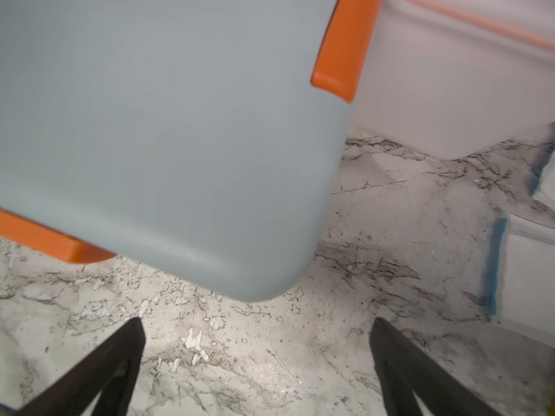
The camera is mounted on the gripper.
**Question:** Along the approach axis, how far is the orange handle near x=343, y=51 ahead of the jaws? Tell me briefly.
**Answer:** 4.0 centimetres from the fingertips.

**Question:** Is the target, the orange handle near x=343, y=51, left or right of where the fingers are? Tell me briefly.
**Answer:** Right, that's it.

